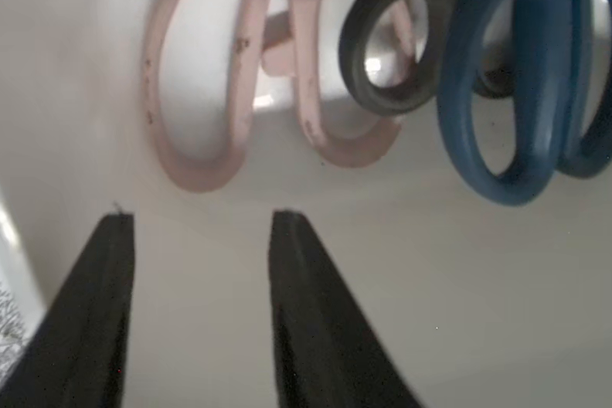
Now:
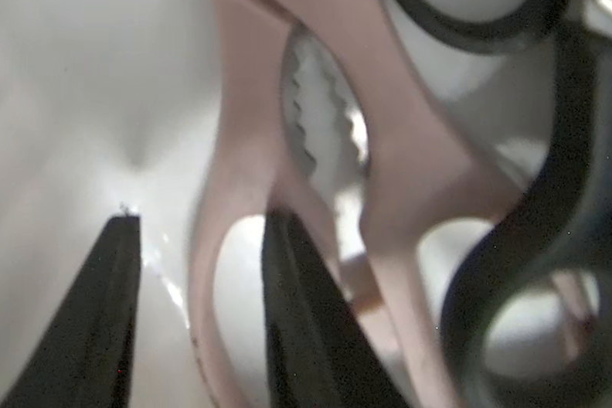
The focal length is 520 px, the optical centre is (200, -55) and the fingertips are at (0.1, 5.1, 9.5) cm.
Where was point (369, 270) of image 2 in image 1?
[288, 16]
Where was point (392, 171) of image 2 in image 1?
out of view
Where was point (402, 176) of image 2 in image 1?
out of view
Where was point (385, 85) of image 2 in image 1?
out of view
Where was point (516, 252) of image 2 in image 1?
out of view
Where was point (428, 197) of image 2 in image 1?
out of view
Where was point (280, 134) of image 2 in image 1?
out of view
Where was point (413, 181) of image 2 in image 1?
out of view
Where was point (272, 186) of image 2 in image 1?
out of view
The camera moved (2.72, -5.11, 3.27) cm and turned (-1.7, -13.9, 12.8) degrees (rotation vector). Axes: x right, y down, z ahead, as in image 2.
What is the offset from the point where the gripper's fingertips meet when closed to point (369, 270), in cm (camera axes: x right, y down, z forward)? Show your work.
In image 1: (288, 16)
Lens distortion: small
Without the rotation = (288, 16) rotated by (1.7, 13.9, -12.8) degrees = (438, -32)
Disparity in y = -32 - 270 = -302 px
Pixels from centre = -32 - (-55) = 23 px
Depth = (focal length * move down - pixels from centre * move ahead) / disparity = (520 * (-5.11) - 23 * 3.27) / (-302) = (-2657.2 - 75.21) / (-302) = -2732.41 / (-302) = 9.0 cm
Right of the camera ~ 3.0 cm
Down from the camera ~ 5.3 cm
Offset = (right, down, depth) - fingertips = (3.0, 5.3, 9.0) - (0.1, 5.1, 9.5) = (2.9, 0.2, -0.5) cm
Is that point where the fingertips would close? maybe
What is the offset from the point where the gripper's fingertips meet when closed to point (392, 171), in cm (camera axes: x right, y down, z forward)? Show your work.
In image 1: out of view, so can't triangulate
Estimated depth ~ 9.1 cm
Right of the camera ~ 3.4 cm
Down from the camera ~ 3.7 cm
Offset = (right, down, depth) - fingertips = (3.4, 3.7, 9.1) - (0.1, 5.1, 9.5) = (3.3, -1.4, -0.4) cm
Is that point where the fingertips would close? maybe
